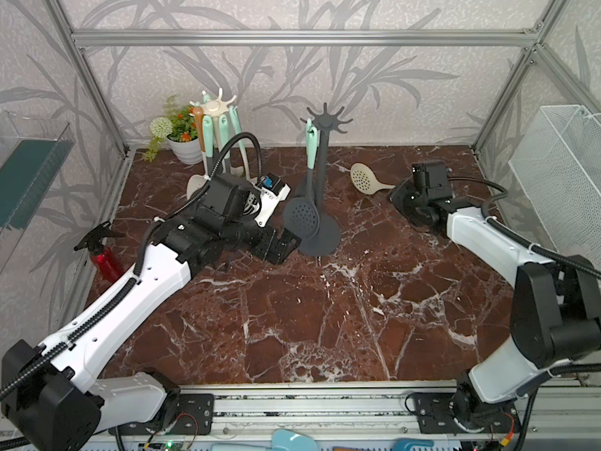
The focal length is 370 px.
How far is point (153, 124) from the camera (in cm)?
107.3
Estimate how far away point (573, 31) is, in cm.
87.3
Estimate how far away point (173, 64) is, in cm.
103.5
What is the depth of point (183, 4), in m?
0.914
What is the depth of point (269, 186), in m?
0.663
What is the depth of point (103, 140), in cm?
117.6
